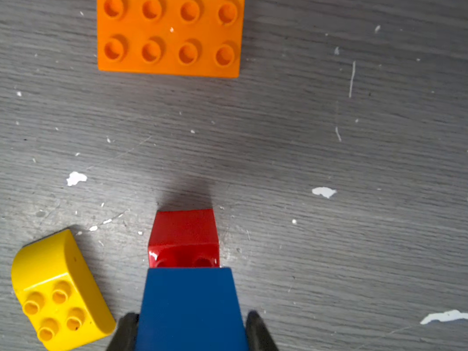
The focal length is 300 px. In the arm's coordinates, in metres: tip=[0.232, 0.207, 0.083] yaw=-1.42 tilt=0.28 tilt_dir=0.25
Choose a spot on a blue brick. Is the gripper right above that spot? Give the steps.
Blue brick: pixel (190, 293)
Spot straight below the gripper: (196, 326)
Offset right in the image ≈ -0.001 m
Offset up in the image ≈ 0.010 m
Image right, in the arm's axes = (cos(yaw), sin(yaw)) = (cos(-1.42), sin(-1.42)) = (0.150, -0.989)
Image up, in the arm's axes = (-sin(yaw), cos(yaw)) = (0.989, 0.150)
Move = offset right · image right + offset up · image up = -0.001 · (0.150, -0.989) + 0.010 · (0.989, 0.150) = (0.010, 0.002) m
Goal = tip + move = (0.232, 0.207) + (0.010, 0.002) = (0.242, 0.209) m
Length of the move = √(0.010² + 0.002²) = 0.010 m
Lined up (within 0.02 m)? 0.010 < 0.02, so yes
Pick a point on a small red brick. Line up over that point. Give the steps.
Small red brick: pixel (184, 232)
Spot straight below the gripper: (196, 326)
Offset right in the image ≈ -0.007 m
Offset up in the image ≈ 0.010 m
Image right, in the arm's axes = (cos(yaw), sin(yaw)) = (cos(-1.42), sin(-1.42)) = (0.150, -0.989)
Image up, in the arm's axes = (-sin(yaw), cos(yaw)) = (0.989, 0.150)
Move = offset right · image right + offset up · image up = -0.007 · (0.150, -0.989) + 0.010 · (0.989, 0.150) = (0.009, 0.008) m
Goal = tip + move = (0.232, 0.207) + (0.009, 0.008) = (0.241, 0.215) m
Length of the move = √(0.009² + 0.008²) = 0.012 m
Lined up before moving (within 0.02 m)? 0.012 < 0.02, so yes
